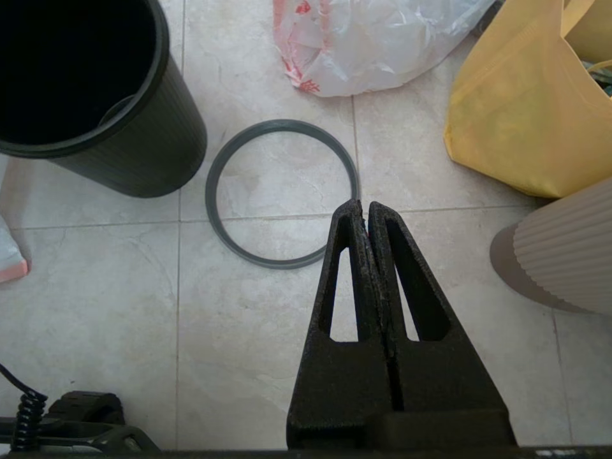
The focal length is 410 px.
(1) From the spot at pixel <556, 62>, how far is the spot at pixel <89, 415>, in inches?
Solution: Just about 27.1 inches.
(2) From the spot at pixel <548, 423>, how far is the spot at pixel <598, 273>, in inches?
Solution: Just about 12.2 inches.
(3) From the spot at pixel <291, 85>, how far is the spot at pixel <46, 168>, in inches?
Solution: Just about 17.4 inches.
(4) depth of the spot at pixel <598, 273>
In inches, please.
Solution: That's 16.9 inches.
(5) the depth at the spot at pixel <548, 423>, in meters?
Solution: Roughly 0.606 meters from the viewpoint.
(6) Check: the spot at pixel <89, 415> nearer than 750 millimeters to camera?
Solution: Yes.
